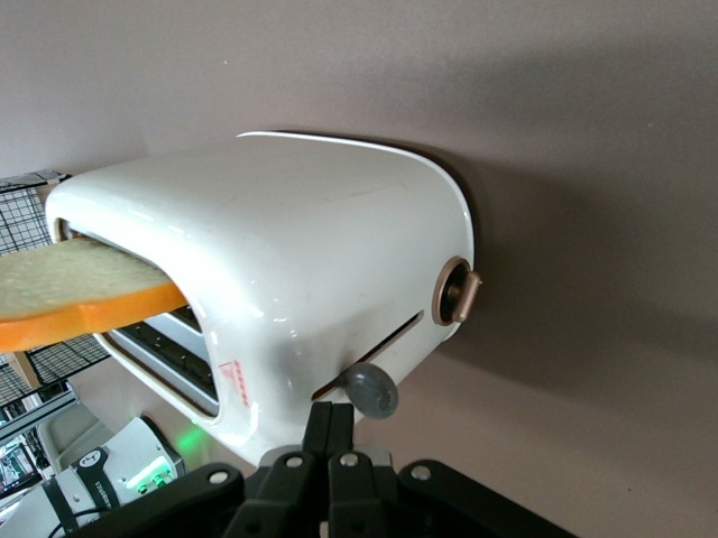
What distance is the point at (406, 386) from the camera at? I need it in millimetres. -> Roughly 361 millimetres from the viewpoint.
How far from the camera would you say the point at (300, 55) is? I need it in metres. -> Approximately 0.30 metres.
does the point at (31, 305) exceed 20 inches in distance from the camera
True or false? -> False.
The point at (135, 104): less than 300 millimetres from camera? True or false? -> False.
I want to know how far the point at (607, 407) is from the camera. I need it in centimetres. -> Maybe 26 centimetres.
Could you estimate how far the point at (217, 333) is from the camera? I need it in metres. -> 0.17 metres or so.
